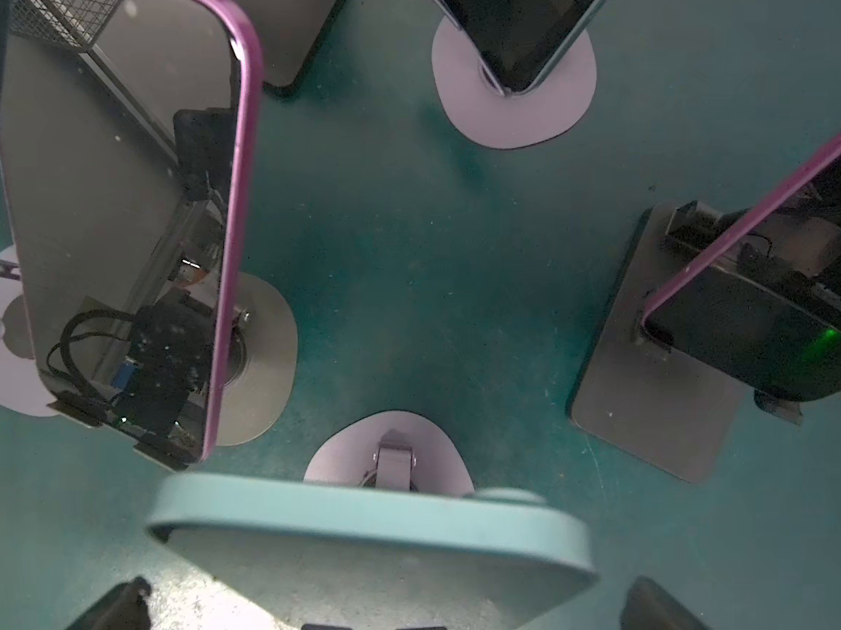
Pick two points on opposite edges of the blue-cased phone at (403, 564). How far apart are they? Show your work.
Physical size ≈ 6.8 cm
Endpoints: (163, 546), (597, 580)
Size in pixels = √((597 − 163)² + (580 − 546)²) = 435 px
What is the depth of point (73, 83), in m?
0.116
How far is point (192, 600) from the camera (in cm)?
23.9
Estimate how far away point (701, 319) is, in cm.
17.8
